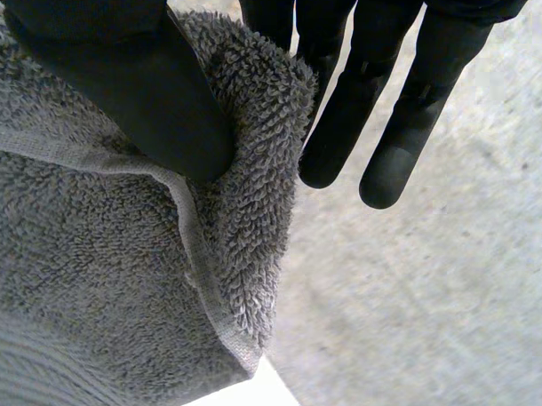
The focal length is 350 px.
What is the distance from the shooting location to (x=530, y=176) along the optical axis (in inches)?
23.56

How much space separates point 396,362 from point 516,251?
0.29 meters

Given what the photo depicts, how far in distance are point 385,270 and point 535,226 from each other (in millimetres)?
263

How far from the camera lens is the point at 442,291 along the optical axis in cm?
62.7

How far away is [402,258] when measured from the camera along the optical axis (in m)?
0.65

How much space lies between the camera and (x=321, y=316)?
2.222ft

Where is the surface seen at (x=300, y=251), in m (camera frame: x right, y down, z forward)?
(0.058, 0.096, 0.691)

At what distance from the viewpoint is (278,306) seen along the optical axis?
27.57 inches

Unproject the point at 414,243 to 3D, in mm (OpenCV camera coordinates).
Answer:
(263, 75, 641)

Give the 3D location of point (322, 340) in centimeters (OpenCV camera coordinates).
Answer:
(9.8, 26.5, 67.5)

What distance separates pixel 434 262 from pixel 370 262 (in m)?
0.11

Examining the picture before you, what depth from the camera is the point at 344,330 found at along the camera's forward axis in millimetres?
666

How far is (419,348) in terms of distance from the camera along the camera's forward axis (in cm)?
63.3

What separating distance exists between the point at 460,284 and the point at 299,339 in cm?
31.4

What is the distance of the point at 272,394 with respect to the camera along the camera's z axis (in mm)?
627

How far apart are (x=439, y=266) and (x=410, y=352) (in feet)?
0.54

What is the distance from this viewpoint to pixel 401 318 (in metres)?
0.64

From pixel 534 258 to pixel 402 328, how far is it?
0.25 m
